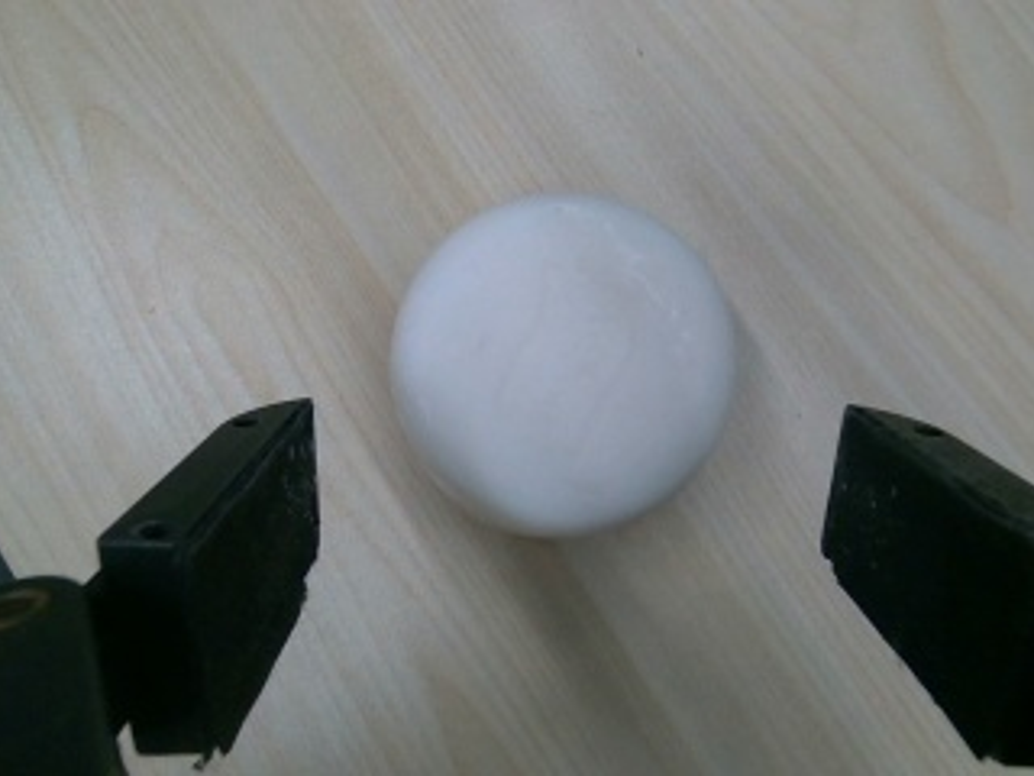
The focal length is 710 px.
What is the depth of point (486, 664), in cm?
15.6
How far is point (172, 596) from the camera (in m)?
0.06
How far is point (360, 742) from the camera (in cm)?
15.4
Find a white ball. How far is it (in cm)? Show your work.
Position in the image: (563, 363)
Edge pixels: (392, 365), (735, 365)
Span in the image = 735 - 392 = 343 px
Actual span ≈ 6.3 cm
Depth = focal length · actual span / span in the image = 710 · 6.3 / 343 = 13.0 cm
